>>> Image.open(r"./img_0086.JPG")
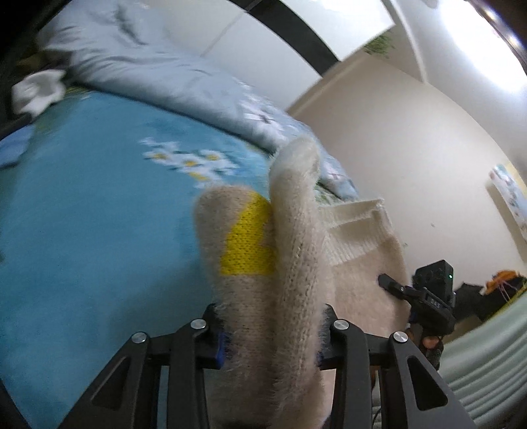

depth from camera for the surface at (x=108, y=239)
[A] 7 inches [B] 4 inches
[A] 7 inches
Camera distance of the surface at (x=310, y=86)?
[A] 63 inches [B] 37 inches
[A] 63 inches
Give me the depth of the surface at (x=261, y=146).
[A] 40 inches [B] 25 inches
[B] 25 inches
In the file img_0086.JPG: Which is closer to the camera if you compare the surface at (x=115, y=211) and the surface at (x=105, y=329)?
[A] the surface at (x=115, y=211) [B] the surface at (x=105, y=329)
[B] the surface at (x=105, y=329)
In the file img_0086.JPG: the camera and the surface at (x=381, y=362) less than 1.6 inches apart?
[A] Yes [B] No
[B] No
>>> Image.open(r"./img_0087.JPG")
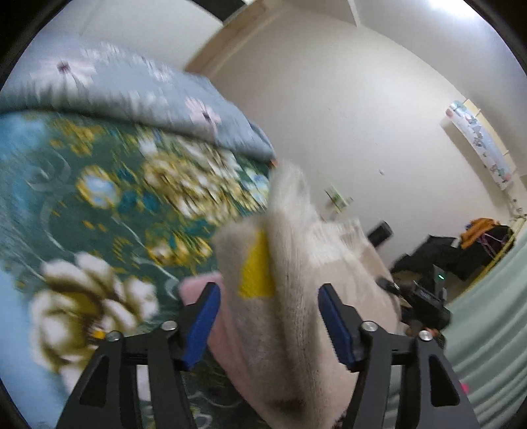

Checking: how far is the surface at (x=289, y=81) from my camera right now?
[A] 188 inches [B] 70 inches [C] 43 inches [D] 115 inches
[B] 70 inches
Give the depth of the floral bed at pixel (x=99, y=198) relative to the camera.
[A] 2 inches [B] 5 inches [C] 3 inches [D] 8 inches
[D] 8 inches
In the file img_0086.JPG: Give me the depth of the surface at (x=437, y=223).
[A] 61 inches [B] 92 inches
[A] 61 inches
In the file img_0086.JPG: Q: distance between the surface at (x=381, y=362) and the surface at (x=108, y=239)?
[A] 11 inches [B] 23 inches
[A] 11 inches
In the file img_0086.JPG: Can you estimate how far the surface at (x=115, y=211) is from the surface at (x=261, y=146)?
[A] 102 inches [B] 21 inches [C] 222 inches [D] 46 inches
[B] 21 inches
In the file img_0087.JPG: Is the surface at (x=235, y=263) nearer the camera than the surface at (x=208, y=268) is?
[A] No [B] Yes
[B] Yes
